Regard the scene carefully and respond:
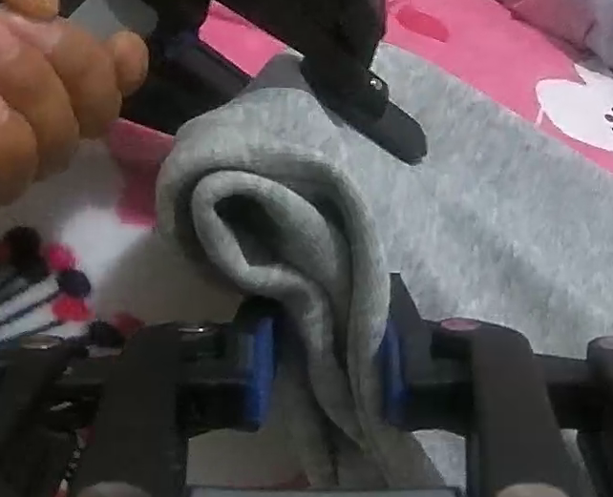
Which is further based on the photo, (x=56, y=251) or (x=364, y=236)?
(x=56, y=251)

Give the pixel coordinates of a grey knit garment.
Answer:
(549, 209)

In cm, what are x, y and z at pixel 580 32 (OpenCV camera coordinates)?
(24.1, -18.4, 57.6)

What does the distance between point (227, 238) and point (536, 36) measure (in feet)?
1.80

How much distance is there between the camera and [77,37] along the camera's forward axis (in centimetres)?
15.8

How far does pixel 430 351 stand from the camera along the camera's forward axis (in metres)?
0.10

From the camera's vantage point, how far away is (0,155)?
0.473 feet

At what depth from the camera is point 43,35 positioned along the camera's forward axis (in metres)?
0.15

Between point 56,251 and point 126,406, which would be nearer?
point 126,406

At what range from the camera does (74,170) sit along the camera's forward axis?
0.25 m

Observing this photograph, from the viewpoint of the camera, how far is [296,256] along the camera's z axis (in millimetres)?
115

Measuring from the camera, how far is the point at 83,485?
0.06 meters

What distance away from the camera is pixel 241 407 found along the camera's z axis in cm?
9.1

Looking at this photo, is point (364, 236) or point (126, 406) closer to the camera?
point (126, 406)

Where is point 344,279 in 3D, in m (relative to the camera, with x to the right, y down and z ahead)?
(0.006, 0.005, 0.116)

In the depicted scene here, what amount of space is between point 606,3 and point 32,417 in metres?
0.60

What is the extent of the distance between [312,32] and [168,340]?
0.14 metres

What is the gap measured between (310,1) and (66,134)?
85 mm
